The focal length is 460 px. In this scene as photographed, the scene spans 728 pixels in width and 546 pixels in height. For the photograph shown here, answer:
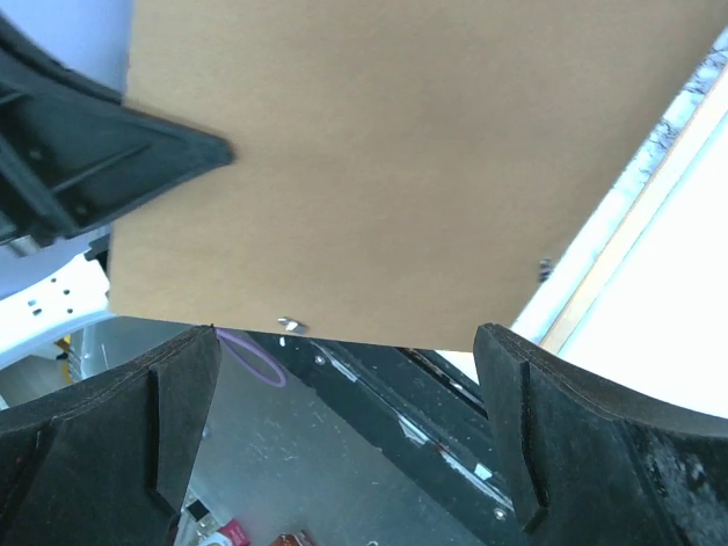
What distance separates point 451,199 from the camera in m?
0.279

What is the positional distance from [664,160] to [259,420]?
54.2 centimetres

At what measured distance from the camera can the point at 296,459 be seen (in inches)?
23.29

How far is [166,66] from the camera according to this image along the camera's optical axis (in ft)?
0.661

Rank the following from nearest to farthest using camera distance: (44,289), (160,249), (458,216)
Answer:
(160,249) → (458,216) → (44,289)

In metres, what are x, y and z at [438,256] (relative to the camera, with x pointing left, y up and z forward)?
(-0.050, 0.011, 0.306)

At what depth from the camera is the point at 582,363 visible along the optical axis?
14.13 inches

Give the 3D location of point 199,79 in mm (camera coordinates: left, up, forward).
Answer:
(75, 89, 208)

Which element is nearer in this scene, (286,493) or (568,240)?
(568,240)

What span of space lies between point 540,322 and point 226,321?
0.805 feet

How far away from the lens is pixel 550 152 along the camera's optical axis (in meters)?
0.276

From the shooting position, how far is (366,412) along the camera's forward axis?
500 mm

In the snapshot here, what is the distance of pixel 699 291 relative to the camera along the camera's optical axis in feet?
0.997

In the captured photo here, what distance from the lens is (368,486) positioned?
1.734 ft

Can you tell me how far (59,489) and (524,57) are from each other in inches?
9.96

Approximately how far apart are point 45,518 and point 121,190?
7.18 inches

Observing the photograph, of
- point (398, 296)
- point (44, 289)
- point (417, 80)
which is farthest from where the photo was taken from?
point (44, 289)

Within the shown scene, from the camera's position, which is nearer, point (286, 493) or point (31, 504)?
point (31, 504)

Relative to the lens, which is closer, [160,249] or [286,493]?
[160,249]

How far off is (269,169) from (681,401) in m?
0.329

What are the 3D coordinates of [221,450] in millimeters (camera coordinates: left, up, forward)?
(217, -270, 689)

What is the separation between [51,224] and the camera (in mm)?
206

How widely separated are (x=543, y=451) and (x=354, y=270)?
0.209 m
